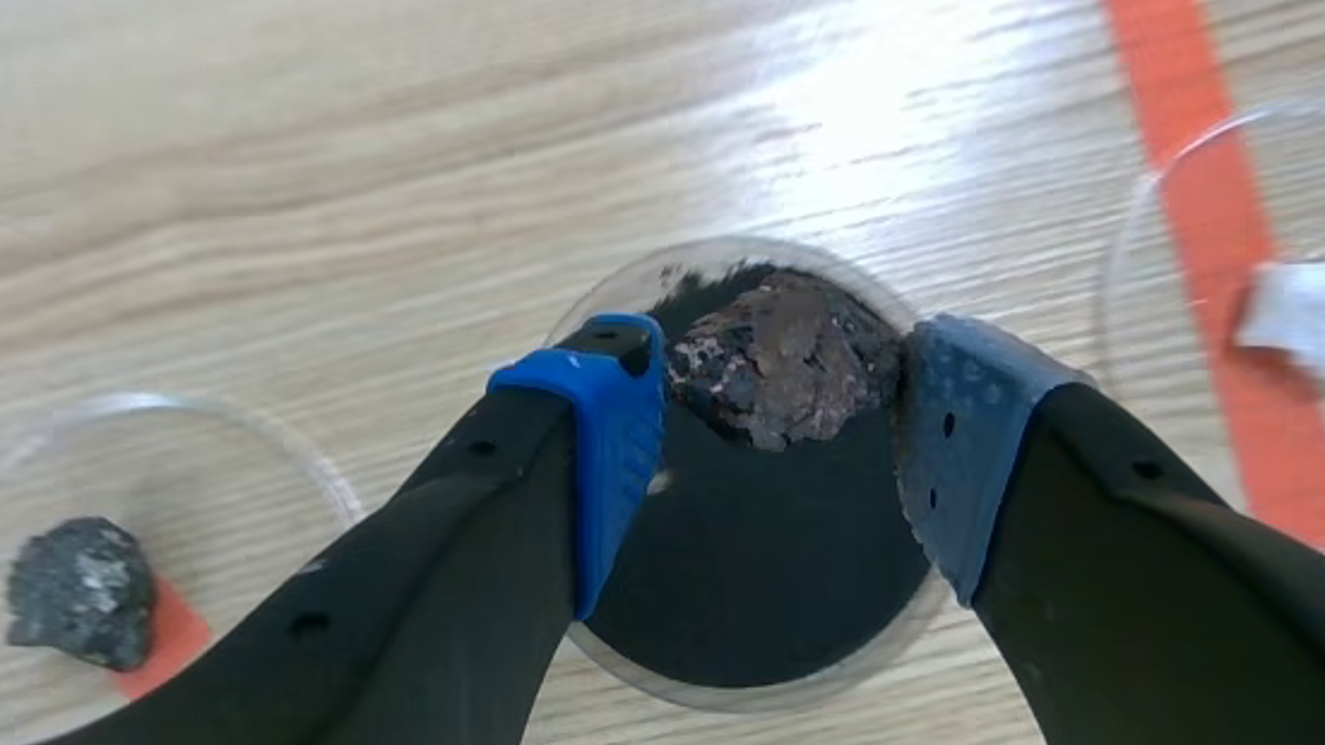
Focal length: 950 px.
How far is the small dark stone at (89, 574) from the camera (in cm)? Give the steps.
Real span ≈ 2.6 cm
Edge pixels: (70, 654), (103, 518)
Span in pixels = √((103 − 70)² + (654 − 518)²) = 140 px
Distance from the camera = focal length × real span / span in pixels = 950 × 2.6 / 140 = 17.6 cm
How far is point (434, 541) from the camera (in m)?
0.087
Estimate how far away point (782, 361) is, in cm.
14.4
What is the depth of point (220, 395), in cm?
20.6
